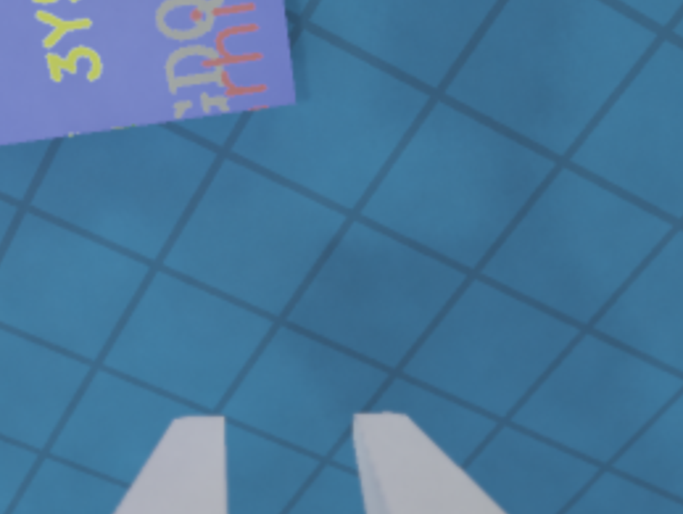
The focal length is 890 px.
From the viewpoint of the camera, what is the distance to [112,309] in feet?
0.887

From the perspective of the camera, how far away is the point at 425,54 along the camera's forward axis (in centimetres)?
23.8

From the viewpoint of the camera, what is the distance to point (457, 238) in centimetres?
27.1

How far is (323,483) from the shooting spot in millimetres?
318

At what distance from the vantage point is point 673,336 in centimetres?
29.9

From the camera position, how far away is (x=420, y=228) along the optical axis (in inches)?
10.52

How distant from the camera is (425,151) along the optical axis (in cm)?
25.4

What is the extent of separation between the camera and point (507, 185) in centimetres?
26.3
